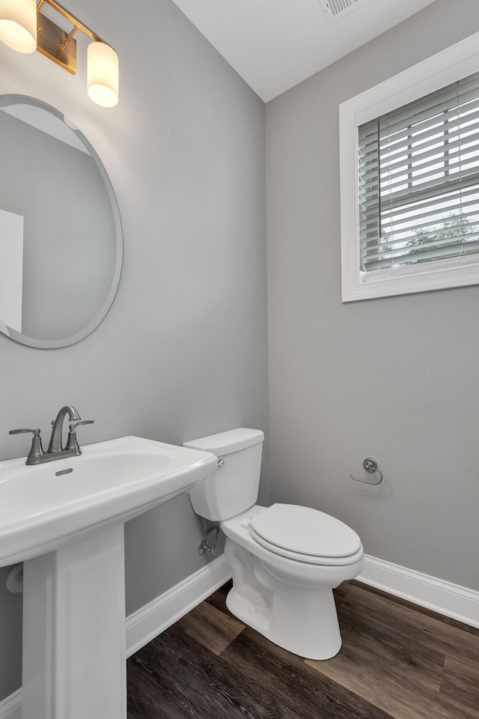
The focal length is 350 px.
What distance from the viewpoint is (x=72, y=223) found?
1164mm

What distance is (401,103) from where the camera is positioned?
5.40ft

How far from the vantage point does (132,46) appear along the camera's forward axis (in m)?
1.36

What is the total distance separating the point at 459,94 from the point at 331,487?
1.91 m

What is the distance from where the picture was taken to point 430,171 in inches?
62.9

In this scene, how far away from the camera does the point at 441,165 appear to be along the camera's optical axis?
5.16 feet

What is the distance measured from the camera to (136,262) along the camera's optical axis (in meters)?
1.36

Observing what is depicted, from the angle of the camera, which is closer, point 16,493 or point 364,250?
point 16,493

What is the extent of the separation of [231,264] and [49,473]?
1287 millimetres

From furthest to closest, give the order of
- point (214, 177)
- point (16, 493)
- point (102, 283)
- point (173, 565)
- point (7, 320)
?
point (214, 177) > point (173, 565) > point (102, 283) > point (7, 320) > point (16, 493)

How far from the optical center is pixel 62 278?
1.14m

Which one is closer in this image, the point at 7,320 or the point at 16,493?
the point at 16,493

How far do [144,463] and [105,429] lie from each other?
0.26m

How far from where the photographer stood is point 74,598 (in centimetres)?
79

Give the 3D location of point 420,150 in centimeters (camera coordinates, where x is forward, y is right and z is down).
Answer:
(163, 85, -98)

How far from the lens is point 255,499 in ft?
5.49

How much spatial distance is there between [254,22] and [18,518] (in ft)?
7.12

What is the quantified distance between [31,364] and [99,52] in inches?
40.4

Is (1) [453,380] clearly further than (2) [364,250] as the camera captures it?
No

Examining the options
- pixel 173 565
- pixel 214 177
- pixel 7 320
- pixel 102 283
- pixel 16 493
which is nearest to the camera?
pixel 16 493

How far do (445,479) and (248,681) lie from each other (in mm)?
1080

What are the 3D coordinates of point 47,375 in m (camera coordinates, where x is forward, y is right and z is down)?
(1.09, -0.60, 0.05)

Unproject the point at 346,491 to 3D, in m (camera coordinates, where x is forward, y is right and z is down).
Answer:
(1.77, 0.55, 0.67)
